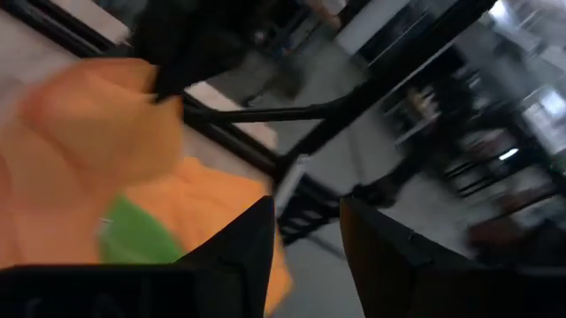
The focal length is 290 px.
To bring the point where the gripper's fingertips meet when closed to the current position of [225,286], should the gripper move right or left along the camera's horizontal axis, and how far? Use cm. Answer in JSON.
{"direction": "left", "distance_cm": 2.0}

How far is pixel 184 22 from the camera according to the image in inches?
8.56

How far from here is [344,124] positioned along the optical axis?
580mm

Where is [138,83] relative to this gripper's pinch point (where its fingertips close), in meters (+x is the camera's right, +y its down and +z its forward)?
(-0.126, -0.081, 0.116)

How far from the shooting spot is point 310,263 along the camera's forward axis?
1964mm

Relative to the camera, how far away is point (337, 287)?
199.5cm

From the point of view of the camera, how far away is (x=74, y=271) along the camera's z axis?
0.113 feet

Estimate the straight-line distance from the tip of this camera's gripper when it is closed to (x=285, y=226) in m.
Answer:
0.710

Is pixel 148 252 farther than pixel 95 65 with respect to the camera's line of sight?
Yes

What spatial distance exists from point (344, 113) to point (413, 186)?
4.191 metres

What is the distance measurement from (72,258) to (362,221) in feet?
1.132

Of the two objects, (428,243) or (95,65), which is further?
(95,65)

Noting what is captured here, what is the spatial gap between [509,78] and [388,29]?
1866mm

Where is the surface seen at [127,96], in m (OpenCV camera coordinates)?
(-0.124, -0.051, 0.224)

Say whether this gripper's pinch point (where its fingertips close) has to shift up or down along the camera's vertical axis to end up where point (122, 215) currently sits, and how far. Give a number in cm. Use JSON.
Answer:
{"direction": "down", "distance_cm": 5.5}

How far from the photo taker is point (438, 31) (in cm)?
46.4

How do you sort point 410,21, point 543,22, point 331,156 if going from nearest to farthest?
point 331,156 < point 543,22 < point 410,21

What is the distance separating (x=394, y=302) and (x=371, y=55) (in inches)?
207.05

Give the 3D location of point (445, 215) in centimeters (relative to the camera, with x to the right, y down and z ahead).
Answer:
(253.5, 86.0, 449.5)

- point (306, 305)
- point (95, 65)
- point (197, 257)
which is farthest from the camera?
point (306, 305)

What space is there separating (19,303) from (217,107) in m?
0.700

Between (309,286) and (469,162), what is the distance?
4.531m

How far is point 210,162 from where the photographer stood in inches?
22.89

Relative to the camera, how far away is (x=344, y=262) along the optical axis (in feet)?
7.294

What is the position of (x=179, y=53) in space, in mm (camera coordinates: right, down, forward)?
(-82, -85, 223)

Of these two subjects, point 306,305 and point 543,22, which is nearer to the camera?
point 306,305

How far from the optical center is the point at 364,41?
15.302ft
